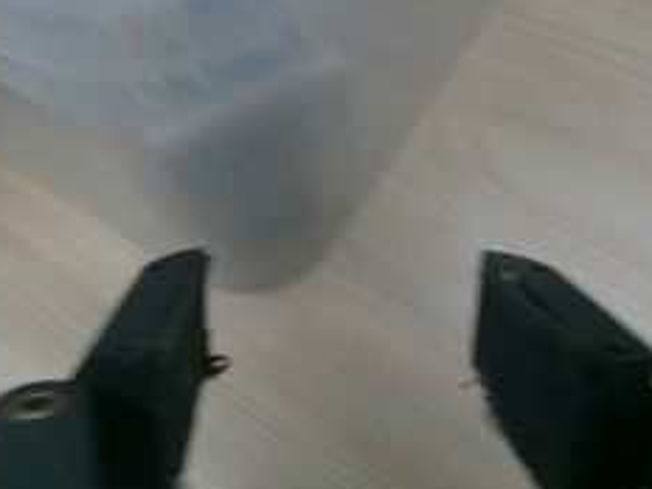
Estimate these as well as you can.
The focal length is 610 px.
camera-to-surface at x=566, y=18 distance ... 21.8 cm
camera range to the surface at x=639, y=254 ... 18.0 cm
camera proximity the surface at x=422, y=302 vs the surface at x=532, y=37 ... the surface at x=422, y=302
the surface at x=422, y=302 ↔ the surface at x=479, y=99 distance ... 7.3 cm
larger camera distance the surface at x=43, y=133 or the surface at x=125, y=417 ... the surface at x=43, y=133
